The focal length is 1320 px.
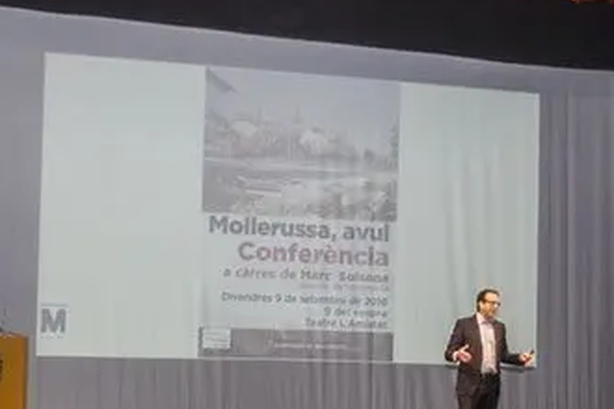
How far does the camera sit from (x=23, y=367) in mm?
8832

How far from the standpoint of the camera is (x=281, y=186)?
1168 cm

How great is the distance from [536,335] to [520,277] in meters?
0.61

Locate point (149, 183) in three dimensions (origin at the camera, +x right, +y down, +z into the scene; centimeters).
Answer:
(-134, -18, 1132)

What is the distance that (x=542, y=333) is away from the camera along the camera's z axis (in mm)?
12893

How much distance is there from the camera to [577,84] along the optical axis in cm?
1313

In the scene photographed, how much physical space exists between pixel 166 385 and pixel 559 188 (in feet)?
14.4

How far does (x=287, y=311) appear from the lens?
1156 centimetres

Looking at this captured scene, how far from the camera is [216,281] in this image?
37.4 ft

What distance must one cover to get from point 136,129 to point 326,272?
2.08 metres

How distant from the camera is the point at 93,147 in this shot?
11.2 metres

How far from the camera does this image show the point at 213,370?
38.0 ft

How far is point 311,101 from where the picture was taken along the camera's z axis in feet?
39.4

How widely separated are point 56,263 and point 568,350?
16.9ft

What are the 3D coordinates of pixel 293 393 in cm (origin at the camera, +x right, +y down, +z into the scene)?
(-13, 171, 1184)

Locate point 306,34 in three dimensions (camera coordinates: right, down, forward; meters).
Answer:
(-0.01, -1.52, 12.01)

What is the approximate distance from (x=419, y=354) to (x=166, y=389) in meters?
2.39

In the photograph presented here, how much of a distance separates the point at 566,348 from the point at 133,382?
441 cm
